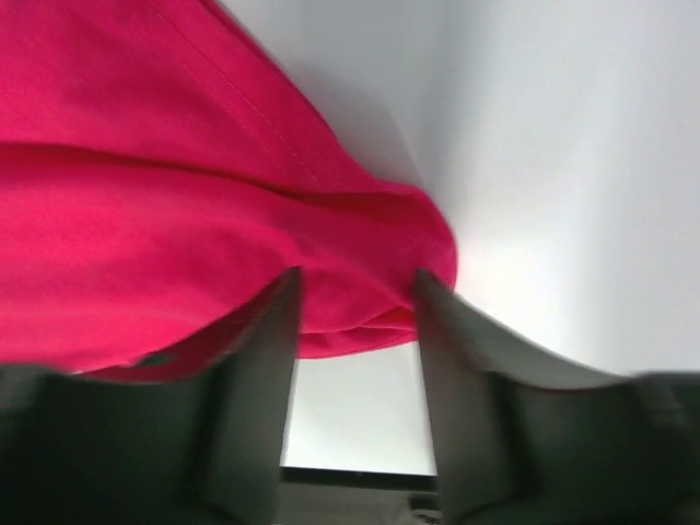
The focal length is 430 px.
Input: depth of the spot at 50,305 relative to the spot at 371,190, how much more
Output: 4.3 centimetres
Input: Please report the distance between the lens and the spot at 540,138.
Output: 15.2 centimetres
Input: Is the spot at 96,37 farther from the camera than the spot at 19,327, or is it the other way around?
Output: The spot at 19,327
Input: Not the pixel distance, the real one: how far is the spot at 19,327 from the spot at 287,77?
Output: 20.4 centimetres
